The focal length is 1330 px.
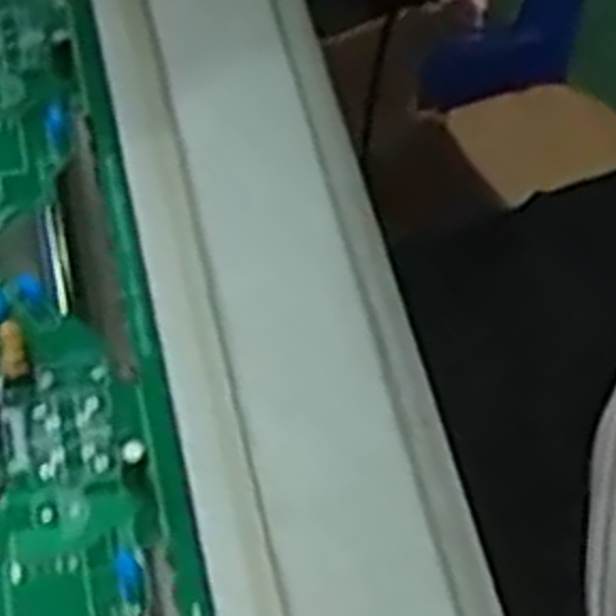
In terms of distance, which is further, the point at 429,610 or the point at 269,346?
the point at 269,346

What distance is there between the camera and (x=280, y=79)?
11.45 inches

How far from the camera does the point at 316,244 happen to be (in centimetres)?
27.1

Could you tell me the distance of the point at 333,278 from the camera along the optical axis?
26.7cm

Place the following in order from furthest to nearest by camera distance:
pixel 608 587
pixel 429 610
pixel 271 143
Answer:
pixel 608 587 → pixel 271 143 → pixel 429 610

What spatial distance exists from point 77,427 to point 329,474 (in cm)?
5.0

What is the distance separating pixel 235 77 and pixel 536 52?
90.2 centimetres

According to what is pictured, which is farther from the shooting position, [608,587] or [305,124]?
[608,587]

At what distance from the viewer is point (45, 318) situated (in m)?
0.264

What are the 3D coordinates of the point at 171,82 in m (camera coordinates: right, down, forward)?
(-0.030, -0.049, 0.290)

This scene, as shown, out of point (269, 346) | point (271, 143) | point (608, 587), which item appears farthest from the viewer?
point (608, 587)

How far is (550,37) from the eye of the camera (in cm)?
115.8

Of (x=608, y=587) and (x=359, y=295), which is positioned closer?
(x=359, y=295)

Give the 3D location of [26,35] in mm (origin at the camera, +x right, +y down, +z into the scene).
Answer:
(-65, -63, 307)

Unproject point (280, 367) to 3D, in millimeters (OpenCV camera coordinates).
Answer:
(-5, 11, 253)

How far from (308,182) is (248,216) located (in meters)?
0.015

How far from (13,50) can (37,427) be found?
9.8cm

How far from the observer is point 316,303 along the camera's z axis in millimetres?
263

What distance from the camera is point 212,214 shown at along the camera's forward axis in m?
0.273

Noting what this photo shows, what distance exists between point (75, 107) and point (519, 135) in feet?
2.763

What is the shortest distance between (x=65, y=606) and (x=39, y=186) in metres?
0.095

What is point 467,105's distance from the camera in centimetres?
110.4

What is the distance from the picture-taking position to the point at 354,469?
239mm
